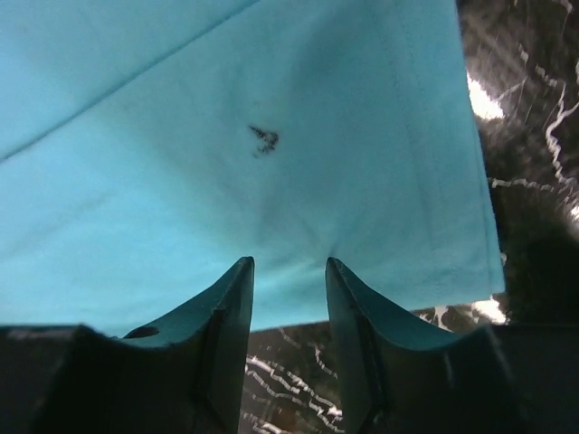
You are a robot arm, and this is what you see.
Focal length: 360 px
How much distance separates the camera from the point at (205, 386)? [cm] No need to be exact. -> About 7 centimeters.
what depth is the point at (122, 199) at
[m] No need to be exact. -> About 0.16 meters.
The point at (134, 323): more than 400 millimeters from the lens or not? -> No.
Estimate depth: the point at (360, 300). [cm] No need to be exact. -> About 10 centimeters.
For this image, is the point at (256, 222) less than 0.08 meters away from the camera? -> No.
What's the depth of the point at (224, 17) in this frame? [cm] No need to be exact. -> About 11 centimeters.
